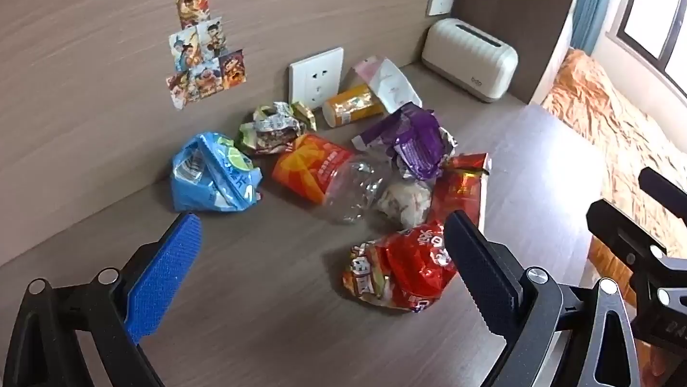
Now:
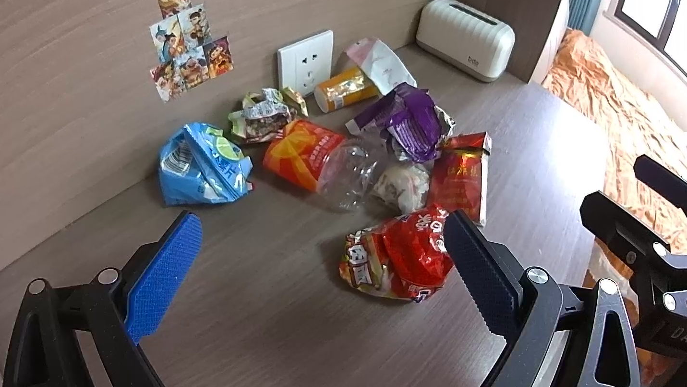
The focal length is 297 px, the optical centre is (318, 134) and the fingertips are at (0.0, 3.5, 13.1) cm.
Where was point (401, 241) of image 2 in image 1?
[402, 253]
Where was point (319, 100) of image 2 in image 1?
[326, 115]
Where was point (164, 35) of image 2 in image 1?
[182, 46]
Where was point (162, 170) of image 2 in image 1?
[174, 177]
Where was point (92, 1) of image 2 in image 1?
[114, 6]
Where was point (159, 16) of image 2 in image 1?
[178, 26]
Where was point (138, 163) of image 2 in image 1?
[149, 167]
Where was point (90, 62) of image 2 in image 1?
[108, 66]
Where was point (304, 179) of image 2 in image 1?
[312, 192]
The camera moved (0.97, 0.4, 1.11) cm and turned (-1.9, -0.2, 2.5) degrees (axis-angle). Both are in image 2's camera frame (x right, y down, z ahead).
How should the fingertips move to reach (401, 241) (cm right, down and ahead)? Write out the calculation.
Same point in image 1: (402, 253)
Lens distortion: small
With the camera's turn undone = (402, 253) rotated by (1.9, 0.2, -2.5) degrees = (407, 238)
Parallax in x = 407 - 401 = 6 px, too small to triangulate
Depth: about 20.4 cm
Right of the camera: about 6.1 cm
Down from the camera: about 7.9 cm
Offset = (right, down, depth) - fingertips = (6.1, 7.9, 20.4) - (0.0, 3.5, 13.1) = (6.1, 4.4, 7.3) cm
If I closed now, would that point be between the fingertips? no
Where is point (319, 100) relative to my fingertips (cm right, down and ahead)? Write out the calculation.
Same point in image 1: (326, 115)
Lens distortion: small
With the camera's turn undone = (326, 115) rotated by (1.9, 0.2, -2.5) degrees = (326, 105)
Parallax in x = 326 - 319 = 7 px, too small to triangulate
Depth: about 36.6 cm
Right of the camera = (x - centre x) * depth / focal length = (319 - 318) * 36.6 / 297 = 0.1 cm
Down from the camera = (y - centre y) * depth / focal length = (100 - 134) * 36.6 / 297 = -4.2 cm
Offset = (right, down, depth) - fingertips = (0.1, -4.2, 36.6) - (0.0, 3.5, 13.1) = (0.1, -7.7, 23.5) cm
If I closed now, would that point be between the fingertips? no
